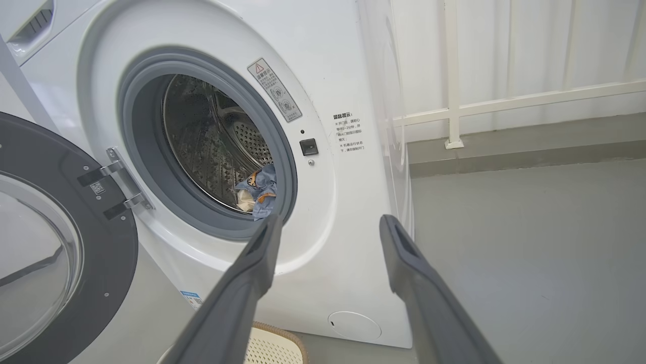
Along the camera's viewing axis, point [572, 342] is 39.4 cm out.
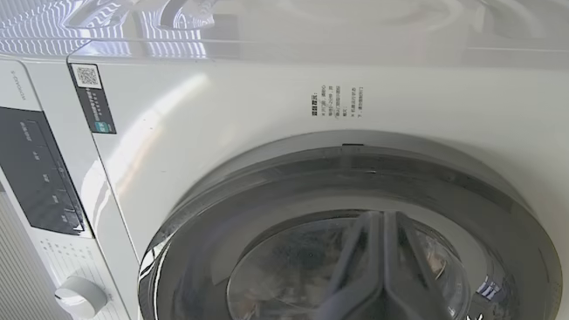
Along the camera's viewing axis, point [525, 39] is 34.9 cm out.
